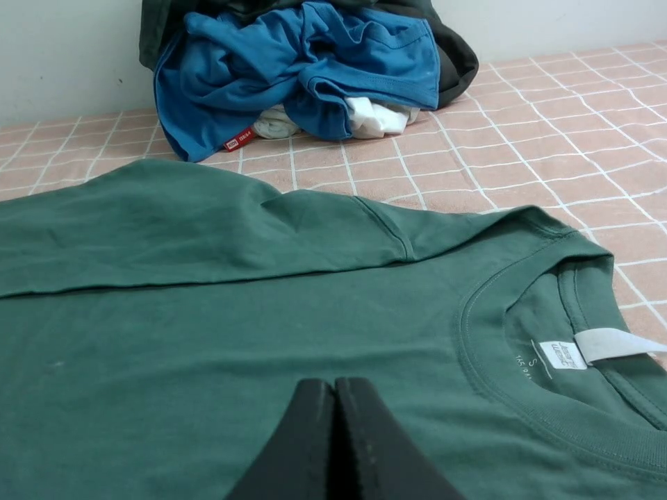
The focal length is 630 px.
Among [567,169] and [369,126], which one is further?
[369,126]

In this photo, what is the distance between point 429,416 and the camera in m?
0.312

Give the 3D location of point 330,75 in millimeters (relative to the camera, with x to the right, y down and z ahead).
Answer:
(-3, -159, 575)

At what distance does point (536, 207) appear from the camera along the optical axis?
0.445 meters

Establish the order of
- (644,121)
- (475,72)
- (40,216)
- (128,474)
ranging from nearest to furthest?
1. (128,474)
2. (40,216)
3. (644,121)
4. (475,72)

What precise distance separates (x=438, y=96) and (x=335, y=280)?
0.295 metres

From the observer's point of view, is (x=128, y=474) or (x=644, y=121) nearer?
(x=128, y=474)

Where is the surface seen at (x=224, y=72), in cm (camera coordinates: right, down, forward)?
(-9.9, -16.0, 56.9)

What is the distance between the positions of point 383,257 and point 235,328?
4.48 inches

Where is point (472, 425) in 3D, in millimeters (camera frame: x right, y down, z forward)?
(67, 85, 306)

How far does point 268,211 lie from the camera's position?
0.482m

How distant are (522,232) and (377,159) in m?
0.166

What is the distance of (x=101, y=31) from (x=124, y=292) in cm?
40.6

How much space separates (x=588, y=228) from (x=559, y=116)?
20.3cm

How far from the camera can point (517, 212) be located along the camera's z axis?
447mm

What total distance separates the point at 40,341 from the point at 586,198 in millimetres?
387

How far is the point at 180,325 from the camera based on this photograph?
0.390 m

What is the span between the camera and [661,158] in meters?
0.508

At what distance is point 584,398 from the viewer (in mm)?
320

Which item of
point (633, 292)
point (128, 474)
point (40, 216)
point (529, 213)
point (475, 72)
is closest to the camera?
point (128, 474)

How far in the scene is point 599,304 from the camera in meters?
0.373

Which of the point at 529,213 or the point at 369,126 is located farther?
the point at 369,126

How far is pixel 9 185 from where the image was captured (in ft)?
1.947
